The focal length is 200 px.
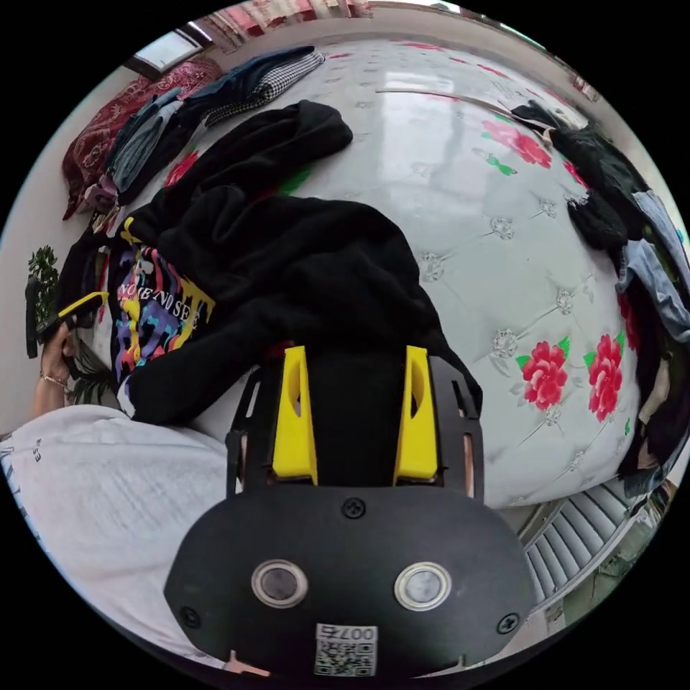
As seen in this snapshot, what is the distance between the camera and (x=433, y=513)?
0.131ft

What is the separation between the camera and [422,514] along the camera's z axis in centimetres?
4.0

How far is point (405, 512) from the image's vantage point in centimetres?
4.1
